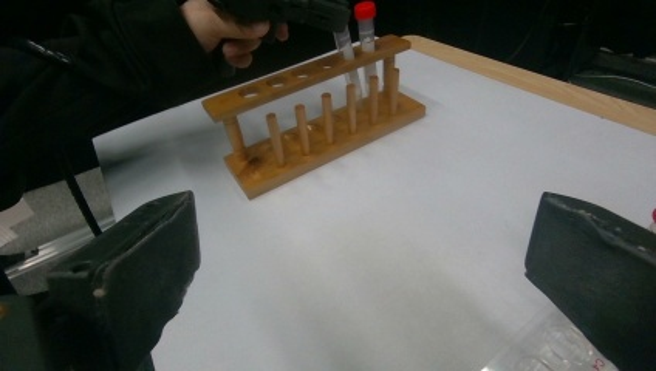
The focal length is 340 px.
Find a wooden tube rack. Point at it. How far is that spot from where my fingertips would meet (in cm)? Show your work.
Where the fingertips would meet: at (354, 204), depth ≈ 11.2 cm
Wooden tube rack: at (266, 163), depth ≈ 35.6 cm
Ahead = object depth − fingertip depth = 35.6 − 11.2 = 24.4 cm
Right of the fingertips ≈ -7.3 cm
Down from the fingertips ≈ -3.0 cm
Distance = √(ahead² + right² + down²) = √(24.4² + (-7.3)² + (-3.0)²) = 25.6 cm
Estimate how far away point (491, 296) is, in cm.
24.1
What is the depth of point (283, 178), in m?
0.346
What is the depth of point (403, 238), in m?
0.285
